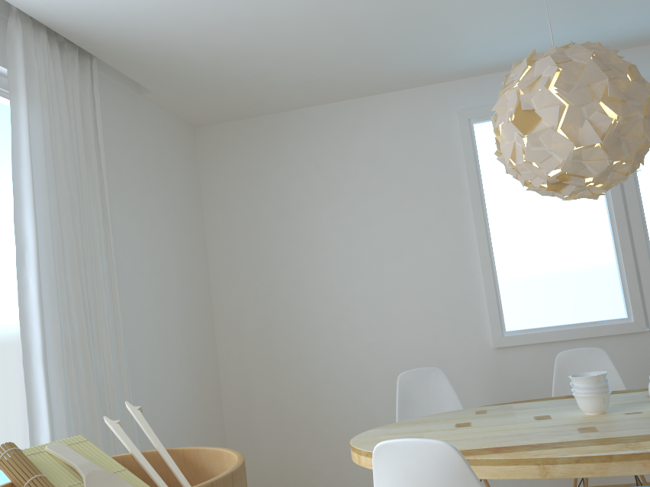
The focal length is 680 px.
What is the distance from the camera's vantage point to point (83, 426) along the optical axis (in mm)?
2920

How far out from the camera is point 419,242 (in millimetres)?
4529

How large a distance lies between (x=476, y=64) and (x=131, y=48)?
2.14 m

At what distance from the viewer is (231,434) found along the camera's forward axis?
4716mm

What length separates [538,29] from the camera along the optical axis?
12.5 ft

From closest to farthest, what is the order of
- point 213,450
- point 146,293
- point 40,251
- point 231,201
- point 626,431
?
point 213,450 → point 626,431 → point 40,251 → point 146,293 → point 231,201

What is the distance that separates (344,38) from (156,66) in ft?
3.42

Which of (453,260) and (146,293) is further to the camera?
(453,260)

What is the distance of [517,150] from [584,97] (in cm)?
32

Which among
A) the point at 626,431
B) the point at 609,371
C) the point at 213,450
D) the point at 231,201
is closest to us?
the point at 213,450

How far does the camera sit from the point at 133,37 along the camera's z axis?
3.28 m

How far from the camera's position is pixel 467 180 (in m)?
4.49

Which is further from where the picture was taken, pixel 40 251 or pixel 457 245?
pixel 457 245

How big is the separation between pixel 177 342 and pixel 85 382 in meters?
1.21

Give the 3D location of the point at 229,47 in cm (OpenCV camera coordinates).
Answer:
(-51, -104, 354)

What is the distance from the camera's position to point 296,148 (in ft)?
15.6

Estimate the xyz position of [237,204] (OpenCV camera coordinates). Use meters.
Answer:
(-0.62, -0.28, 4.82)

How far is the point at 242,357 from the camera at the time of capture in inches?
187

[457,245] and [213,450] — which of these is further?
[457,245]

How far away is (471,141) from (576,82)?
2.02 m

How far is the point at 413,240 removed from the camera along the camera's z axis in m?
4.54

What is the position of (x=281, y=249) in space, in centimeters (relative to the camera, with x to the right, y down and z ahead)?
(-31, 4, 473)

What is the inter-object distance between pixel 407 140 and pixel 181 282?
5.82ft
